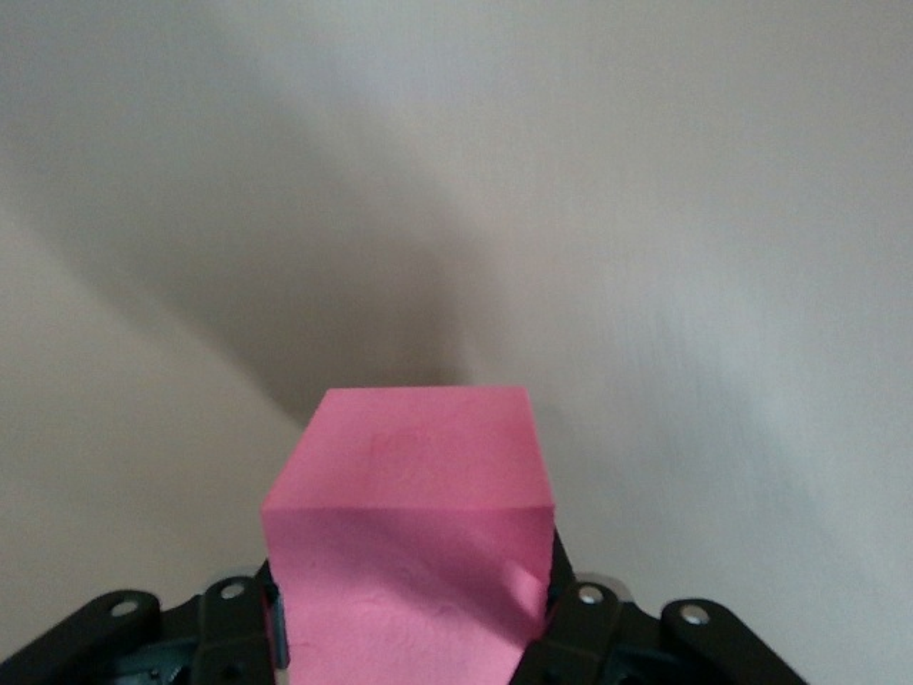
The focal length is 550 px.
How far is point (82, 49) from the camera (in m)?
0.179
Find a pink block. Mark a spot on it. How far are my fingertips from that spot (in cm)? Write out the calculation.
Where the fingertips would meet: at (426, 557), depth ≈ 16.4 cm
Pink block: at (410, 505), depth ≈ 11.0 cm
Ahead = object depth - fingertip depth = 11.0 - 16.4 = -5.4 cm
Right of the fingertips ≈ 0.0 cm
Down from the fingertips ≈ -3.1 cm
Total distance = √(ahead² + right² + down²) = √((-5.4)² + 0.0² + (-3.1)²) = 6.2 cm
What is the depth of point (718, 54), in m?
0.170
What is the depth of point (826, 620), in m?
0.241
